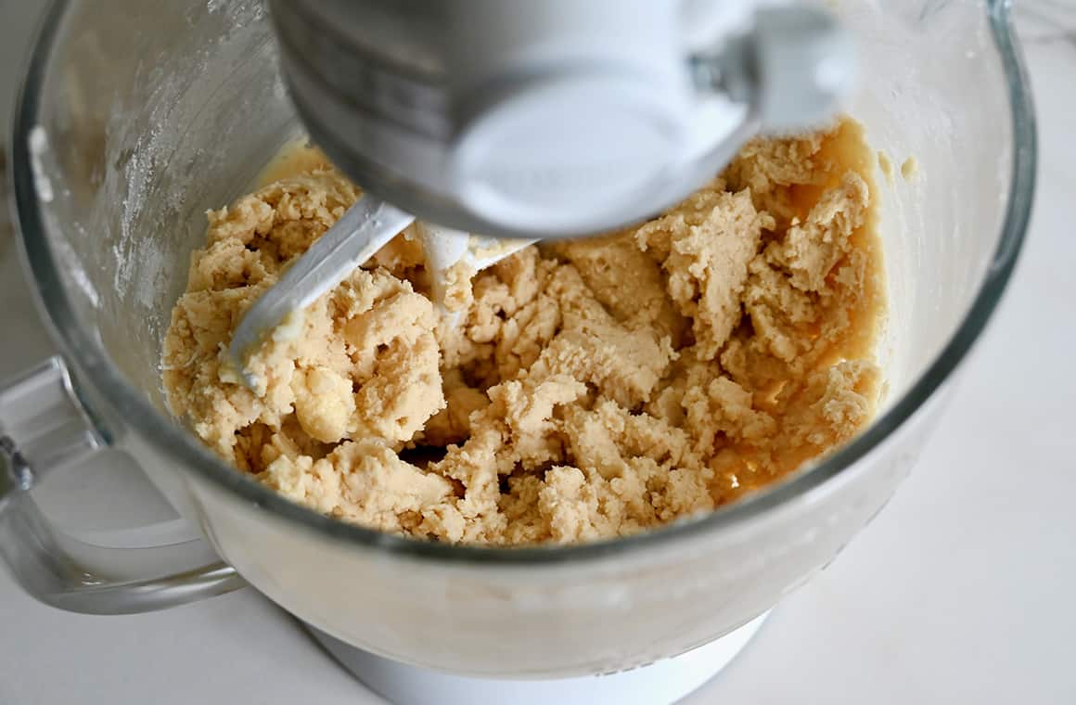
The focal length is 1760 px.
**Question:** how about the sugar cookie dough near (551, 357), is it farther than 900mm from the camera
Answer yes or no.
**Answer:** no

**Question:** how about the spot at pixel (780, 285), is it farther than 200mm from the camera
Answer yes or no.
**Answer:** yes

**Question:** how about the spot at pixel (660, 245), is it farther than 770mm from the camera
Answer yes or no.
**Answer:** no

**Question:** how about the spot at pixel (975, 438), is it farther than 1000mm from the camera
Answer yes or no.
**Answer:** no

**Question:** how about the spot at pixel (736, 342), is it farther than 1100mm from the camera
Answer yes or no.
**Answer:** no

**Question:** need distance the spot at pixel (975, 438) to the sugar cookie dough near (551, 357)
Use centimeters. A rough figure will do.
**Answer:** 13

